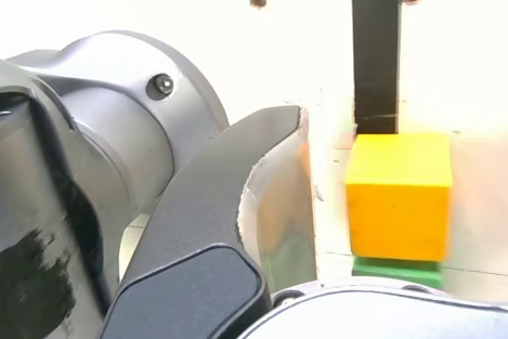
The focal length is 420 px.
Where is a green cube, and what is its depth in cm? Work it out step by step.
Position in the image: (396, 269)
Endpoints: (354, 262), (441, 276)
Span in pixels = sqrt((441 - 354)**2 + (276 - 262)**2) = 88 px
Real span ~ 3.8 cm
Depth = focal length * real span / span in pixels = 420 * 3.8 / 88 = 18.1 cm
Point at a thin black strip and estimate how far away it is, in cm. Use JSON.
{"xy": [375, 47], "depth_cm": 18.0}
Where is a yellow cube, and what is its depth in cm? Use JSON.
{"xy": [400, 196], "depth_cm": 16.6}
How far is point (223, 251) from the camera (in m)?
0.073
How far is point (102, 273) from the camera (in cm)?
16.7
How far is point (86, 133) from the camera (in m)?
0.167
